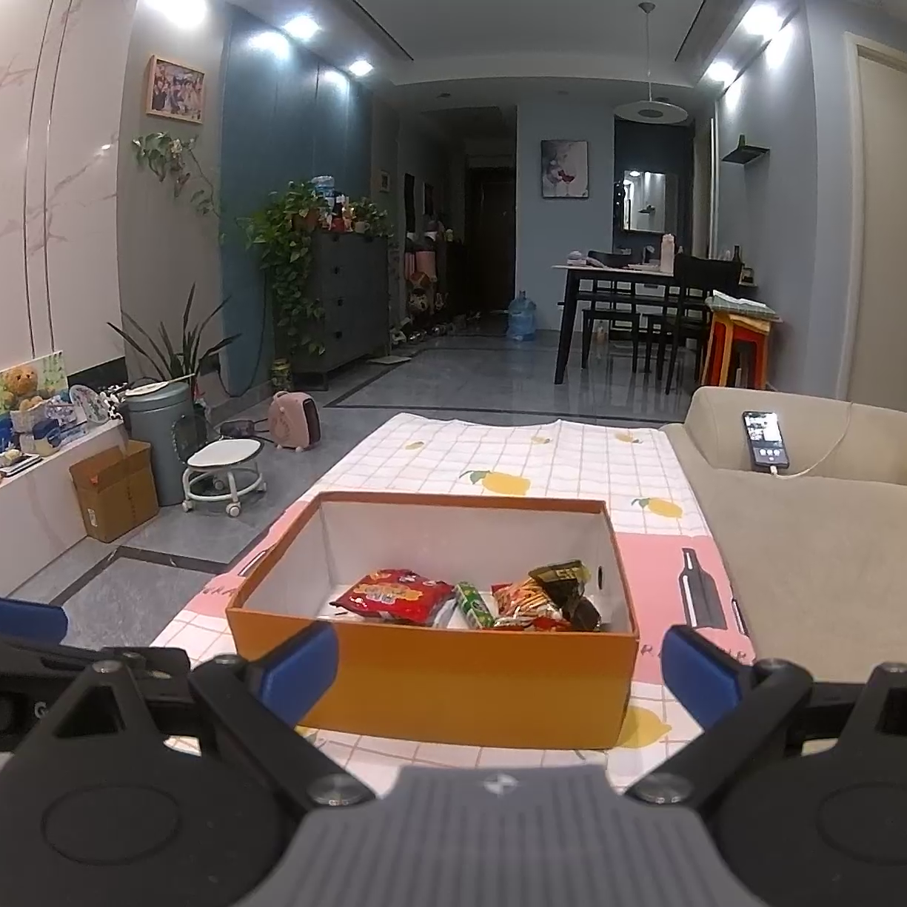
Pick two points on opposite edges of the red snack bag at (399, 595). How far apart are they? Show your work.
Real span ≈ 9.0 cm
Edges: (349, 587), (443, 602)
Apparent span = sqrt((443 - 349)^2 + (602 - 587)^2) = 95 px
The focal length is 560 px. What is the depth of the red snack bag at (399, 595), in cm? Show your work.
Distance from the camera = focal length * real span / apparent span = 560 * 9.0 / 95 = 53.1 cm
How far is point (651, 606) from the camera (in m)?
0.573
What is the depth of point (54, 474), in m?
1.313
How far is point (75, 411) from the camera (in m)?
1.506
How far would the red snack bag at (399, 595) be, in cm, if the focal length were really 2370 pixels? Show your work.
Distance from the camera = focal length * real span / apparent span = 2370 * 9.0 / 95 = 224.5 cm
